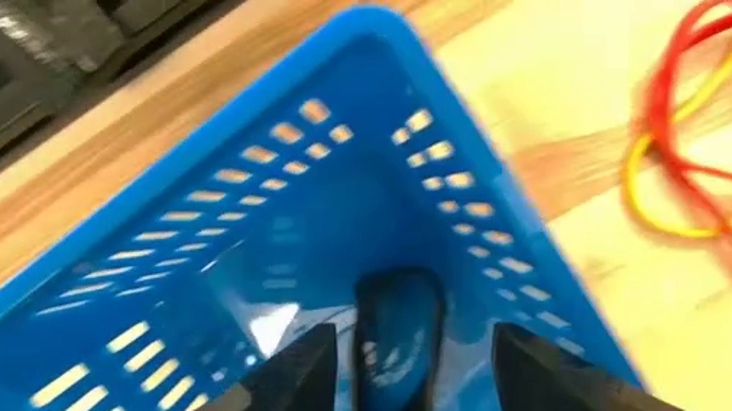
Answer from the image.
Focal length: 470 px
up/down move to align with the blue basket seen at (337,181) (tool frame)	0.032 m up
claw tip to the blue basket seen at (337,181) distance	0.052 m
